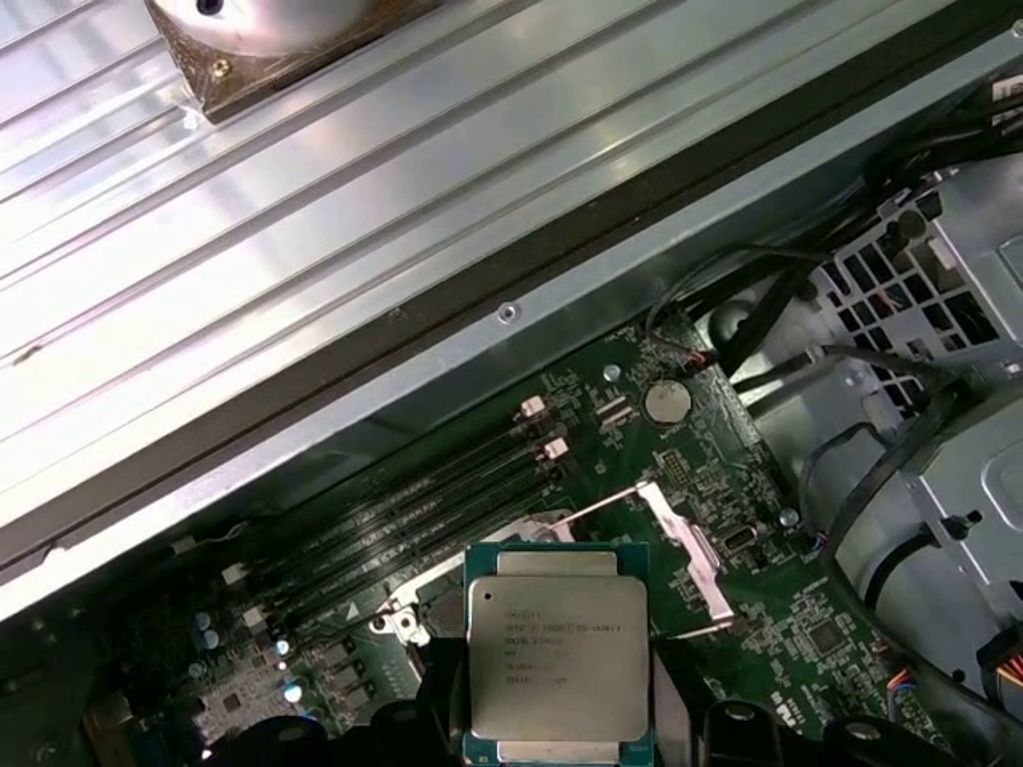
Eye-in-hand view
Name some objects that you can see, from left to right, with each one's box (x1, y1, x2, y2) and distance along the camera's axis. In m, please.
green computer motherboard: [155, 323, 890, 740], 0.288 m
black cable: [679, 257, 791, 323], 0.306 m
black cable: [719, 264, 818, 377], 0.299 m
black cable: [734, 353, 814, 393], 0.302 m
black cable: [798, 422, 889, 534], 0.274 m
black cable: [809, 185, 886, 251], 0.256 m
black cable: [820, 345, 956, 388], 0.242 m
black cable: [823, 388, 959, 559], 0.215 m
black cable: [863, 526, 938, 610], 0.281 m
black cable: [940, 136, 1023, 166], 0.198 m
black cable: [943, 93, 1023, 126], 0.198 m
black cable: [980, 666, 1004, 708], 0.248 m

